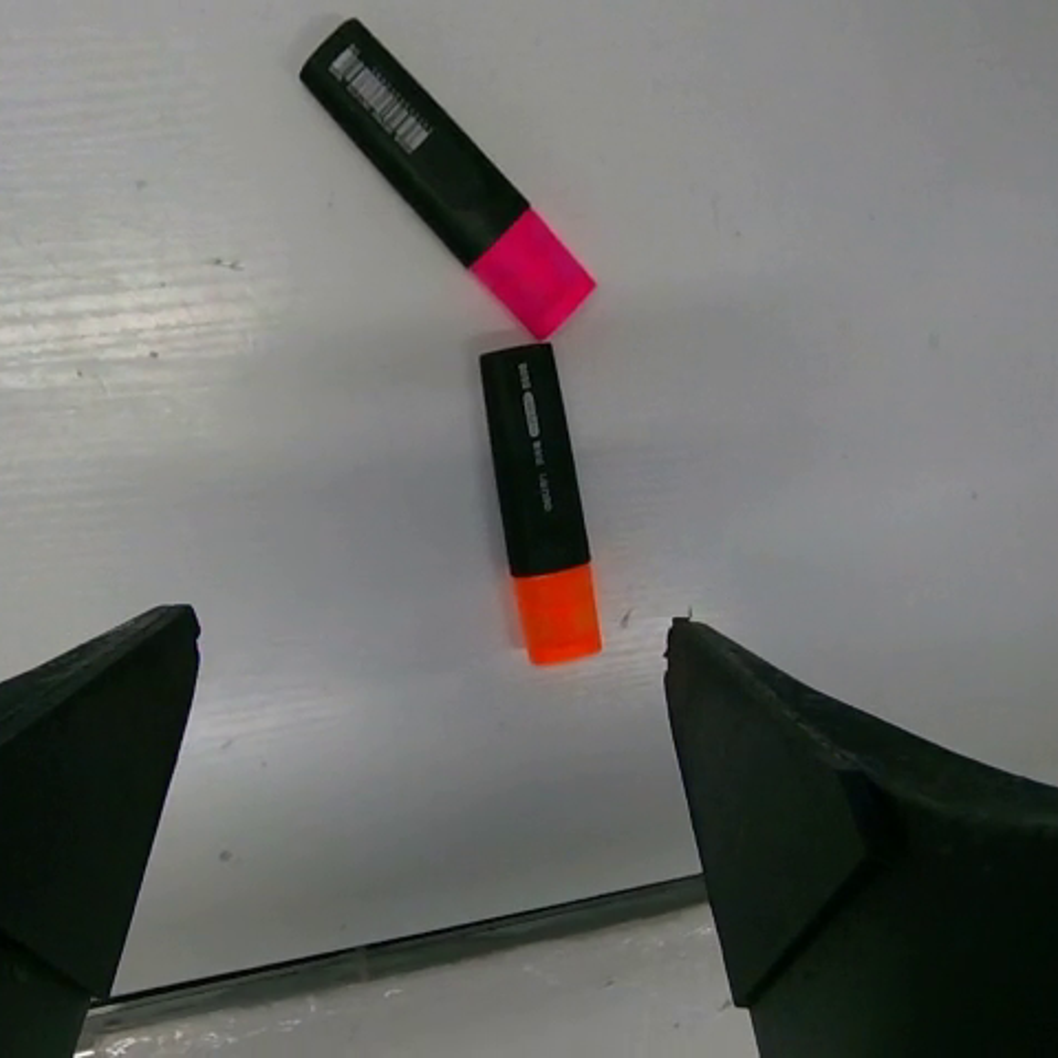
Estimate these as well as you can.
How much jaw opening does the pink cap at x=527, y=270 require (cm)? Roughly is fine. 3 cm
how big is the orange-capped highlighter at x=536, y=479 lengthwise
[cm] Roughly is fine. 10 cm
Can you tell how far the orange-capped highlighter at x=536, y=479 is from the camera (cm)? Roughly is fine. 28 cm
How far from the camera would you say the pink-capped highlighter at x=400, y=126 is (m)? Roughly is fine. 0.25 m
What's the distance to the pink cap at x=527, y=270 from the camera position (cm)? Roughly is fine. 26 cm
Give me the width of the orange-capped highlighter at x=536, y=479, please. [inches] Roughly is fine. 1 in
